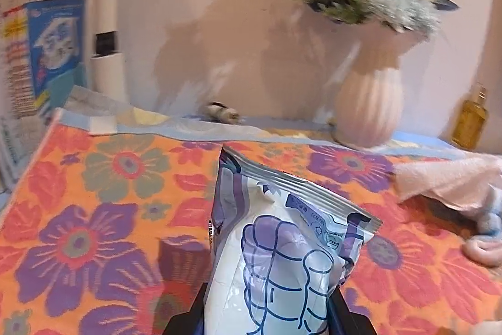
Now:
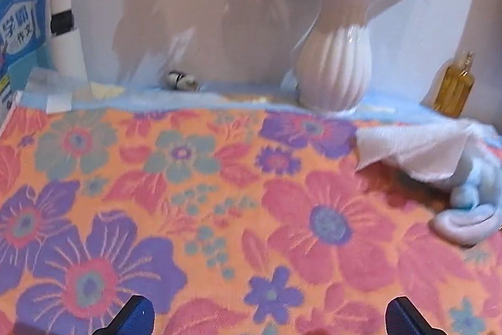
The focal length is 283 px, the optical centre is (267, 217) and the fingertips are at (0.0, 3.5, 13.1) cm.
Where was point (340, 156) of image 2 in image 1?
[382, 189]
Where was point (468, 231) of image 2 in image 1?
[494, 253]
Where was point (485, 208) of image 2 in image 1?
out of view
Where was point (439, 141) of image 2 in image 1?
[471, 175]
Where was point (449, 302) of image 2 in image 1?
[483, 314]
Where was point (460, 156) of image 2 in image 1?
[488, 188]
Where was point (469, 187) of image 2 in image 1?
[493, 214]
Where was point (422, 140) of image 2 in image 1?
[455, 175]
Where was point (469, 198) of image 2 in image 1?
[494, 224]
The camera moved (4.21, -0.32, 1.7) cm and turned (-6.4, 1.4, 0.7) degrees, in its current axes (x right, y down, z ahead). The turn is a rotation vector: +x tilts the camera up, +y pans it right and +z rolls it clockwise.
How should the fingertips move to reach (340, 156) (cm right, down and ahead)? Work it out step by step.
In image 1: (382, 189)
Lens distortion: too large to triangulate
Estimated depth ≈ 25.6 cm
Right of the camera ≈ 6.9 cm
Down from the camera ≈ -5.8 cm
From the fingertips = (right, down, depth) − fingertips = (6.9, -5.8, 25.6) − (0.0, 3.5, 13.1) = (6.9, -9.3, 12.5) cm
Between the fingers? no
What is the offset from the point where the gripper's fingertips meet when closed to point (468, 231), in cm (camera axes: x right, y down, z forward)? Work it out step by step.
In image 1: (494, 253)
Lens distortion: too large to triangulate
Estimated depth ≈ 18.6 cm
Right of the camera ≈ 16.2 cm
Down from the camera ≈ 1.1 cm
From the fingertips = (right, down, depth) − fingertips = (16.2, 1.1, 18.6) − (0.0, 3.5, 13.1) = (16.2, -2.4, 5.5) cm
Between the fingers? no
